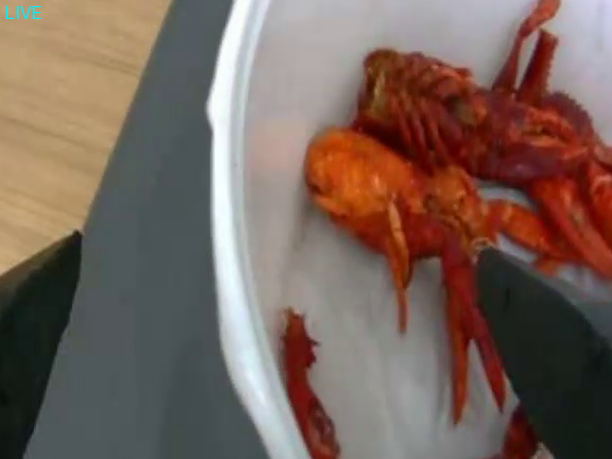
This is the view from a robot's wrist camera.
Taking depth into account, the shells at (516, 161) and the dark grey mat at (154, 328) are 14.8 centimeters apart.
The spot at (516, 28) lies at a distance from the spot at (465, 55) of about 2.1 centimeters.
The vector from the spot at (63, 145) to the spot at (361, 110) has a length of 13.3 centimeters.
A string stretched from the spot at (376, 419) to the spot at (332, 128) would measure 8.4 centimeters.
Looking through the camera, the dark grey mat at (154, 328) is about 19.7 centimeters away.
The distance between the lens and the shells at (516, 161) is 21.1 centimeters.
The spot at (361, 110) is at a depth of 21.3 centimeters.
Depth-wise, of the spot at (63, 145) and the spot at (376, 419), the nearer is the spot at (376, 419).
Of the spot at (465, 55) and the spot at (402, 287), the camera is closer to the spot at (402, 287).
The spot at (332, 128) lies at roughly 20.6 centimeters from the camera.
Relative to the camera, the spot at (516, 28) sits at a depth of 22.9 centimeters.
